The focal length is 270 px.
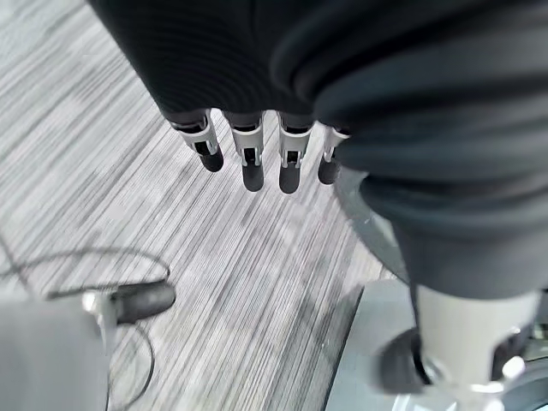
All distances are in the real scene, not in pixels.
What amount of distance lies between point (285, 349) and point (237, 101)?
0.549 meters

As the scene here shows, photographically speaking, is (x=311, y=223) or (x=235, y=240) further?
(x=311, y=223)

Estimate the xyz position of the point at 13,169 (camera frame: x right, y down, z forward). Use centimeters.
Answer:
(-43.1, -8.4, 42.7)

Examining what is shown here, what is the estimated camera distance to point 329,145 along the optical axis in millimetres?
108

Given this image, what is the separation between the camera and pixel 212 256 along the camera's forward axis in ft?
1.722

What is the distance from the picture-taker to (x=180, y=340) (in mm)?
473

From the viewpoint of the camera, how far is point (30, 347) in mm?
189

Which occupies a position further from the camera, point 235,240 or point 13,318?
point 235,240

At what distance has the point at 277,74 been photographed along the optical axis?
0.061 m

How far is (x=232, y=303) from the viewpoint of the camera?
0.520 metres

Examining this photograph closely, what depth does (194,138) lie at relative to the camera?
12.5 cm

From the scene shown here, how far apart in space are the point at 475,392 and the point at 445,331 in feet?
0.088

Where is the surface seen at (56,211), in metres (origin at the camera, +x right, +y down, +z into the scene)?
(-0.369, -0.016, 0.439)

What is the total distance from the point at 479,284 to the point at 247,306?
50.0 centimetres

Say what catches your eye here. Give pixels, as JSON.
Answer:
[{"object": "floor", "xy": [104, 171]}]

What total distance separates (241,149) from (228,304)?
0.427 m

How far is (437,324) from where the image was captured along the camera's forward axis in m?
0.085

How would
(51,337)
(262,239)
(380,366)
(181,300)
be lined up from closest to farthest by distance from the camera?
(380,366) < (51,337) < (181,300) < (262,239)
